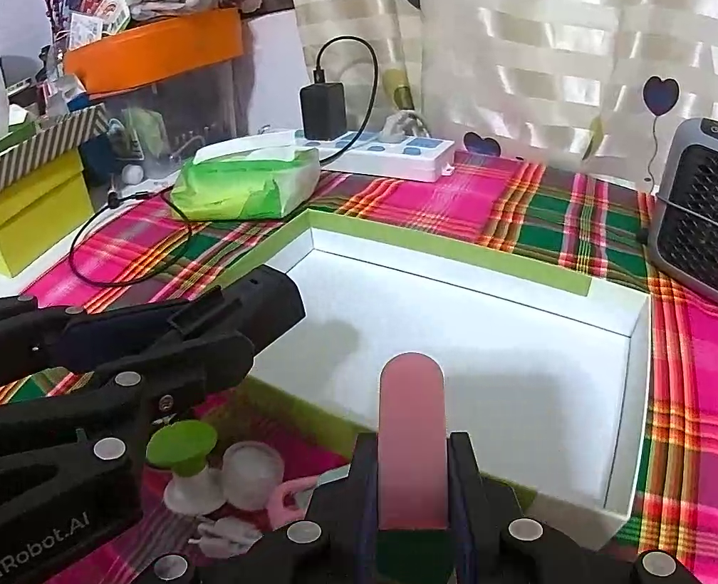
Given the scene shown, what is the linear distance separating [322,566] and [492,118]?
1.645 ft

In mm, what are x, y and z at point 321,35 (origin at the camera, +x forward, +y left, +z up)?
(500, 57, 334)

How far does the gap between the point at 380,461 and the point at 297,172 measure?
325mm

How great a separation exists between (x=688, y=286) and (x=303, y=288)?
29.7 centimetres

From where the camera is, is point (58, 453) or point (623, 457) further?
point (623, 457)

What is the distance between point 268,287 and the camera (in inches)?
6.10

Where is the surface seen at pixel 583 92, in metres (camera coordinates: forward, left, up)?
(0.396, -0.235, 0.225)

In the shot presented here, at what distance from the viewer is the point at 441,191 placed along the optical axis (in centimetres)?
42.3

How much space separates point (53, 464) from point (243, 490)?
11.6 centimetres

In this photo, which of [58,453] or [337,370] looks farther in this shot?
[337,370]

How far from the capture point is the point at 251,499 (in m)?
0.167

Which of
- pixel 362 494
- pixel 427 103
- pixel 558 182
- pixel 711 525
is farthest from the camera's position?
pixel 427 103

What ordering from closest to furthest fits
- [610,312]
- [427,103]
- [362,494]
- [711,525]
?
[362,494] < [711,525] < [610,312] < [427,103]

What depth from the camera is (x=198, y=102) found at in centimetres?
56.2

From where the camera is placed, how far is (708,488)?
0.148 metres

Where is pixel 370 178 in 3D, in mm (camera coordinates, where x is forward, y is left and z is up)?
(458, -10, 121)

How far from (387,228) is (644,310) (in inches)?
6.76

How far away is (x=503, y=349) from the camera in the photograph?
239 millimetres

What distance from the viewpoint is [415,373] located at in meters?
0.117

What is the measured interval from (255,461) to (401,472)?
0.318 ft

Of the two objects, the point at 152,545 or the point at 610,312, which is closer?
the point at 152,545

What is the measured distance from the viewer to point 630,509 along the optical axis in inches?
4.81

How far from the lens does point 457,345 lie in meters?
0.245
